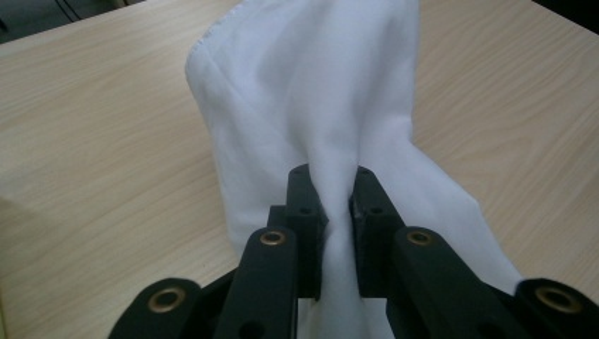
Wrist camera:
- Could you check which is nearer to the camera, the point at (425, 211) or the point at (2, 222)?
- the point at (425, 211)
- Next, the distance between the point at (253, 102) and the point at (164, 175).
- approximately 4.8 inches
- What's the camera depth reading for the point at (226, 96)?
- approximately 5.4 inches
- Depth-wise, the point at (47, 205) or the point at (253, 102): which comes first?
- the point at (253, 102)
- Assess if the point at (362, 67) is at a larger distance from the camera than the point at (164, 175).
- no
